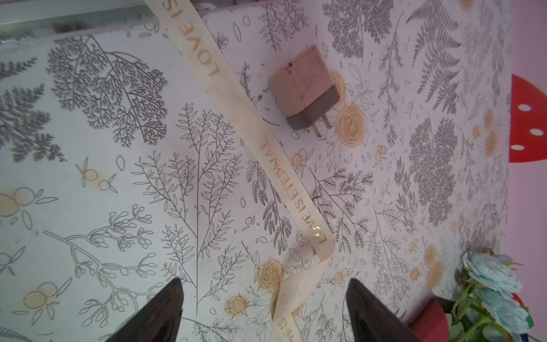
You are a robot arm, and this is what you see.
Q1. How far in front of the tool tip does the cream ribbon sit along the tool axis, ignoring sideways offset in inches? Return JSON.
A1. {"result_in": 4}

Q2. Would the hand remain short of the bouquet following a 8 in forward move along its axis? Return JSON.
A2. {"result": false}

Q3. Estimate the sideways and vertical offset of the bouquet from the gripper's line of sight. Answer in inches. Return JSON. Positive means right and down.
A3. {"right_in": 14, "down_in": 9}

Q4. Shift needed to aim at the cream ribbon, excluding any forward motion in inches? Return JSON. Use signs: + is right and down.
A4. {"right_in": -2, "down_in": -4}

